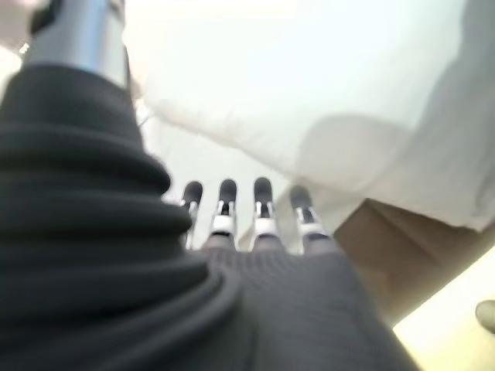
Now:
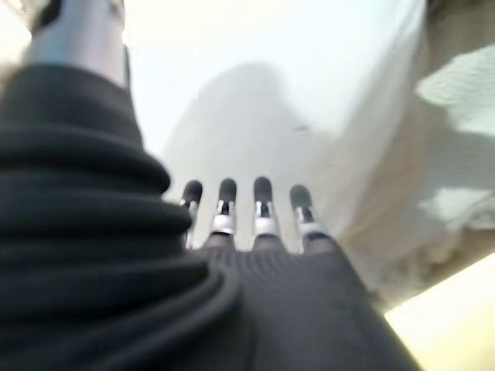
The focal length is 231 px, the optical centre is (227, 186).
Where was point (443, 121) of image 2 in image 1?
out of view
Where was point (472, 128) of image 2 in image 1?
out of view
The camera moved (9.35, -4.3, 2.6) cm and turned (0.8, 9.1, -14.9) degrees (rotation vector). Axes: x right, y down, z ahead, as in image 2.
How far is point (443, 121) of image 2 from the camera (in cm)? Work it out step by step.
Match in image 1: out of view, so can't triangulate
Estimated depth: about 29.7 cm
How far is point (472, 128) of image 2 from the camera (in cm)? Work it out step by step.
Match in image 1: out of view, so can't triangulate
Estimated depth: about 29.3 cm
